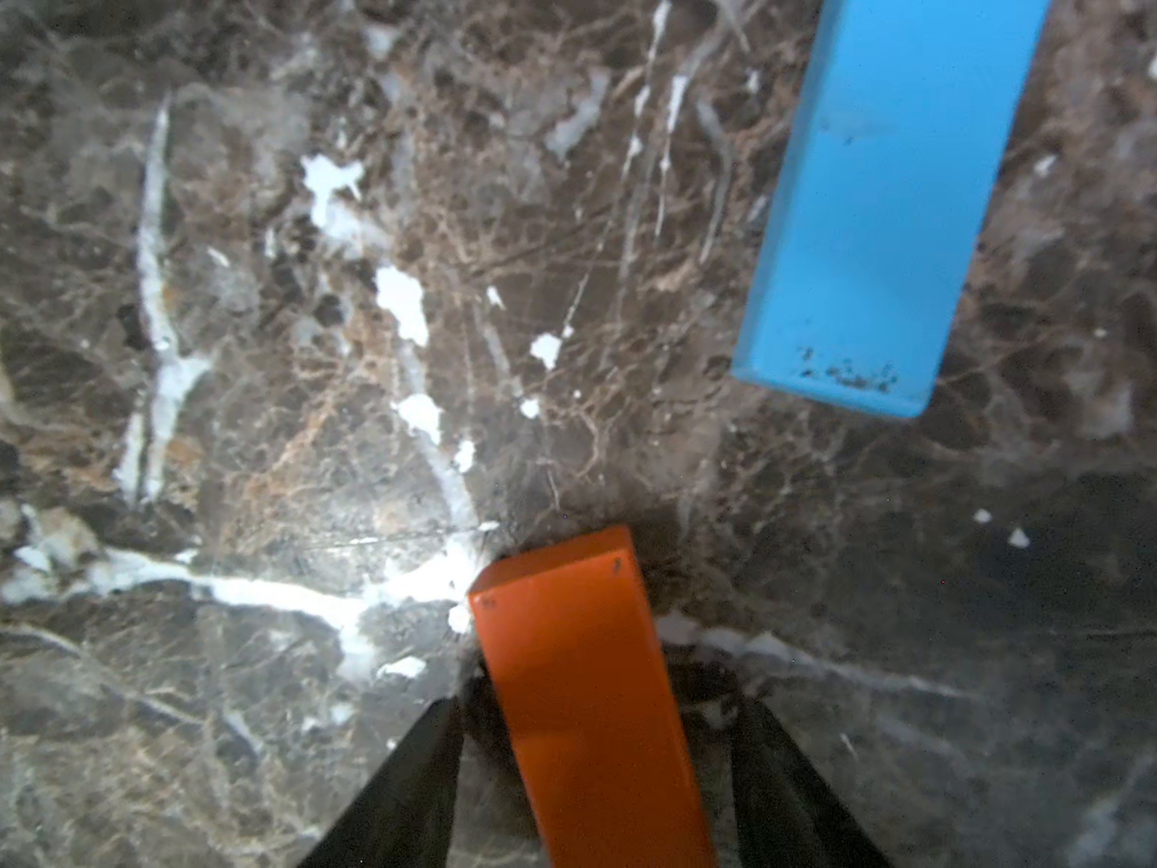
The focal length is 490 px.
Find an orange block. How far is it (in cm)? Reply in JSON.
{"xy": [570, 645], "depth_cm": 8.3}
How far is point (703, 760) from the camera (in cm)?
10.0
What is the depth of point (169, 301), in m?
0.10
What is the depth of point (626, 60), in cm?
8.6
